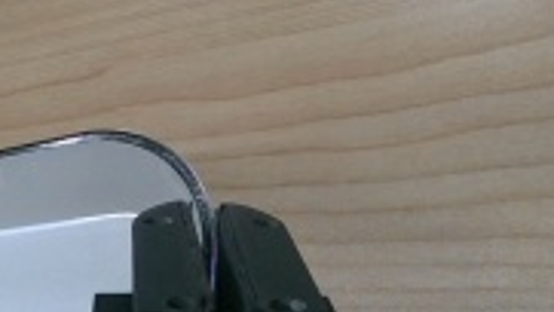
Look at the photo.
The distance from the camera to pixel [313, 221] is one hundred fifty-three millimetres.
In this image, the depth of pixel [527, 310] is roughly one hundred thirty-one millimetres.
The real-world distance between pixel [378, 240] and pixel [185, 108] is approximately sixty-six millimetres.
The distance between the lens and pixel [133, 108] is one hundred eighty-seven millimetres.
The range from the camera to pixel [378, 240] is one hundred forty-seven millimetres.
